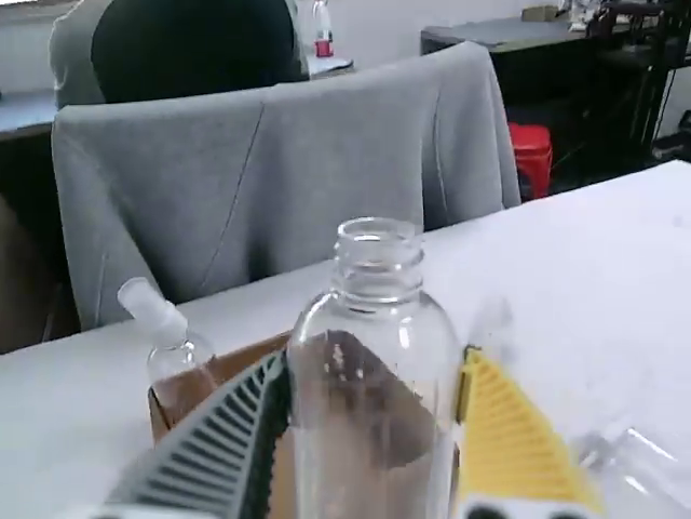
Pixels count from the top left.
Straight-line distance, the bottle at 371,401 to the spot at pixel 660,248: 51.5cm.
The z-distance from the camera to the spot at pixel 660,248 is 50.9cm.
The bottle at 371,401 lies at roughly 10.8cm from the camera.
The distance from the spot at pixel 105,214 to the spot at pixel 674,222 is 61.9cm.
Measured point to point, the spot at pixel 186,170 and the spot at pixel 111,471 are 29.1cm apart.
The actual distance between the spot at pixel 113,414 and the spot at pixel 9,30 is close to 206.3cm.
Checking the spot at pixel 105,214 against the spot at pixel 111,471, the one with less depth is the spot at pixel 111,471.
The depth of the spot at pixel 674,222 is 54.6cm.
